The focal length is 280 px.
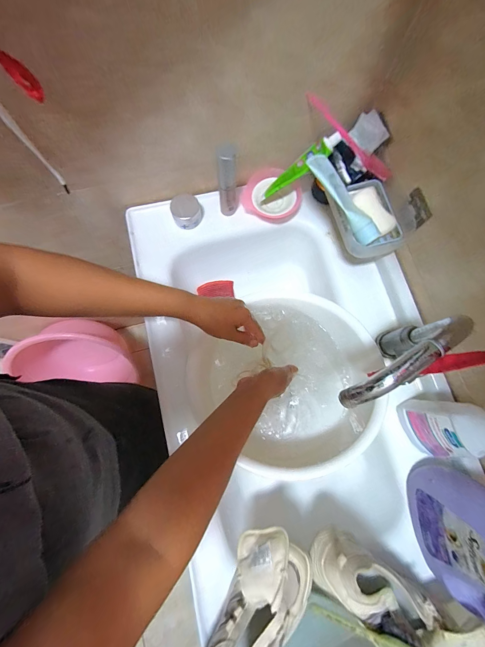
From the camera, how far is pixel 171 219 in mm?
582

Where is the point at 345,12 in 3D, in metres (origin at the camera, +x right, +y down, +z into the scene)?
(0.134, -0.404, 0.363)

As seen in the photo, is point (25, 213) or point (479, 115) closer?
point (479, 115)

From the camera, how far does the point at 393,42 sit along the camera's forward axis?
0.411 metres

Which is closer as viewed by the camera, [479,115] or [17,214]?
[479,115]

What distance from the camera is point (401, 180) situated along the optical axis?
47.9 centimetres

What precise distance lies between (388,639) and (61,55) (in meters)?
0.855

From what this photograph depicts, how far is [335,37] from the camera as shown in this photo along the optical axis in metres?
0.388

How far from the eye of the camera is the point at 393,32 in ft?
1.308

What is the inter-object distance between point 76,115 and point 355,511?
0.792 meters

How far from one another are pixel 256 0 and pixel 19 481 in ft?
1.813

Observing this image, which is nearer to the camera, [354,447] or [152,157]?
[354,447]

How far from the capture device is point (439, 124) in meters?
0.394

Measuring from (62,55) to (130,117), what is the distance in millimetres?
94

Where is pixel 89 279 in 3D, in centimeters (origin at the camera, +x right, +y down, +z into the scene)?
(-18.8, -5.4, 34.3)

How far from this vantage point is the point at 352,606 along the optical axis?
39.3 cm

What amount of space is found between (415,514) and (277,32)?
726 mm

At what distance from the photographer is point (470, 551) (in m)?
0.345

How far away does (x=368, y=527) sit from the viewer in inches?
19.50

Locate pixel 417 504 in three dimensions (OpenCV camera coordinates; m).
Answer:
(0.276, 0.286, 0.442)

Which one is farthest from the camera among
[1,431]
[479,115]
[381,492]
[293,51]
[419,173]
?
[381,492]

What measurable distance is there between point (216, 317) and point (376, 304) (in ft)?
1.169

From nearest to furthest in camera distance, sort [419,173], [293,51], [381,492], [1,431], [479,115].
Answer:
1. [1,431]
2. [479,115]
3. [293,51]
4. [419,173]
5. [381,492]
